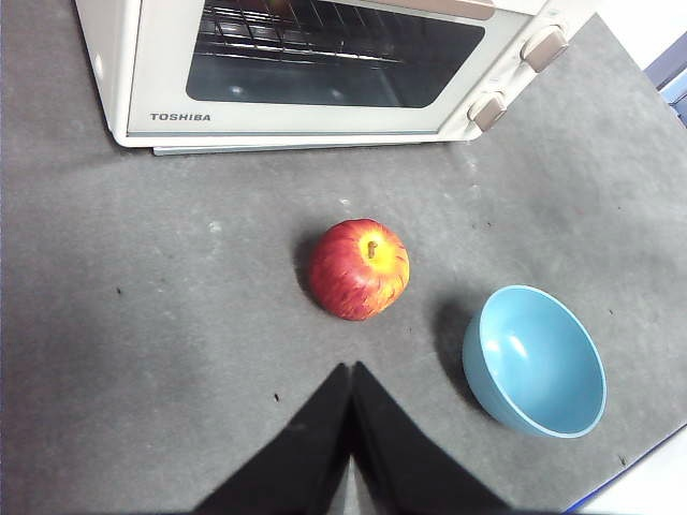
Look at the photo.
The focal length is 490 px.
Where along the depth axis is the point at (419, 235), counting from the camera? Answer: ~46.7 centimeters
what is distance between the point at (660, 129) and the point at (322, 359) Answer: ~79.6 centimeters
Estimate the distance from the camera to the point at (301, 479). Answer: ~7.3 centimeters
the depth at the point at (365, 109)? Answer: ~42.2 centimeters
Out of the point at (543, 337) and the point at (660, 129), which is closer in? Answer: the point at (543, 337)
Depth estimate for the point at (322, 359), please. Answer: ~35.9 centimeters
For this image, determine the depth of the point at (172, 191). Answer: ~37.5 centimeters
